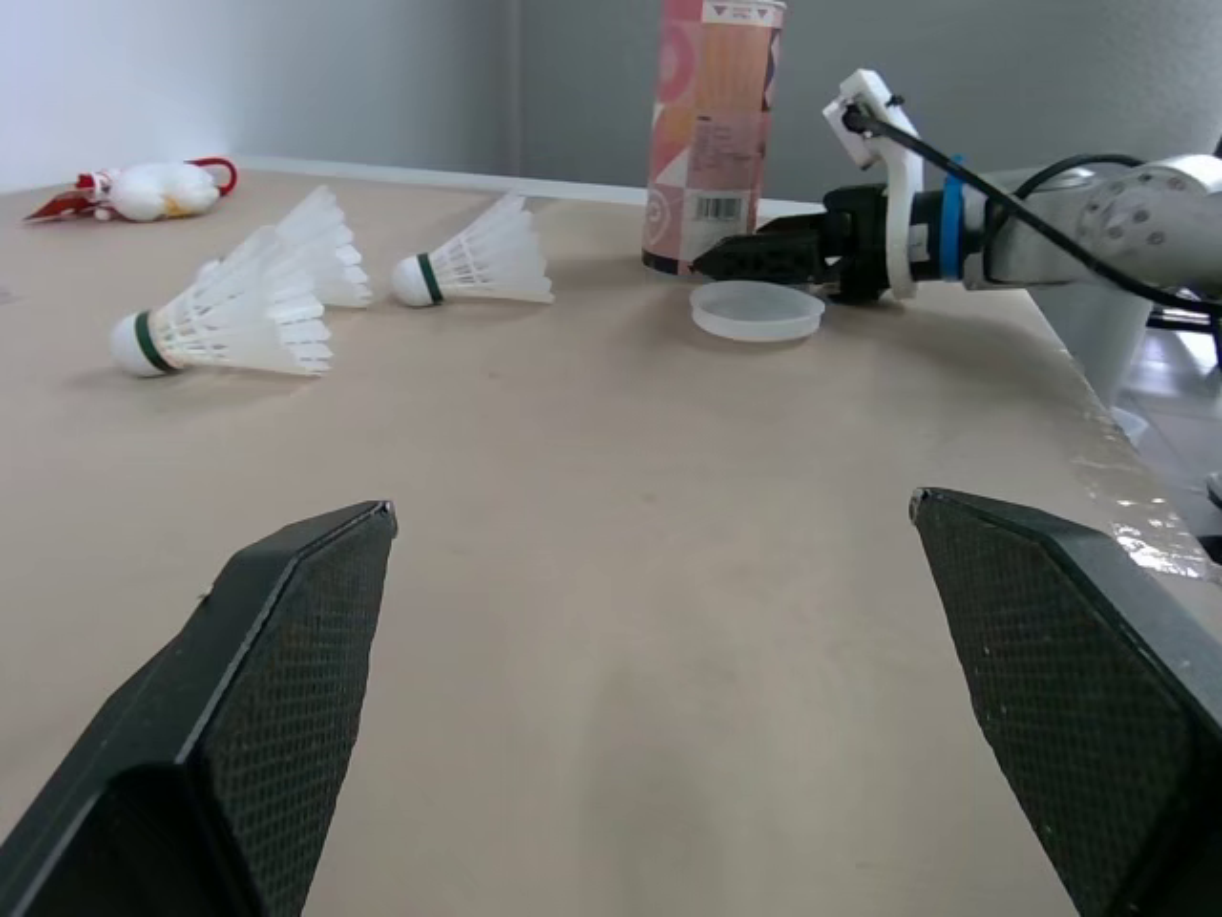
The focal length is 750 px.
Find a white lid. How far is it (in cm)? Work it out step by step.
Pixel: (739, 310)
Endpoints: (694, 311), (823, 311)
Size in pixels = 823 - 694 = 129 px
Actual size ≈ 6.9 cm
Distance from the camera = focal length · actual size / size in pixels = 750 · 6.9 / 129 = 40.1 cm
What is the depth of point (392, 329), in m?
0.38
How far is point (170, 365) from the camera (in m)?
0.31
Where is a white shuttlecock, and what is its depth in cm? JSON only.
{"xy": [493, 258], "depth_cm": 40.1}
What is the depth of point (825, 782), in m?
0.15
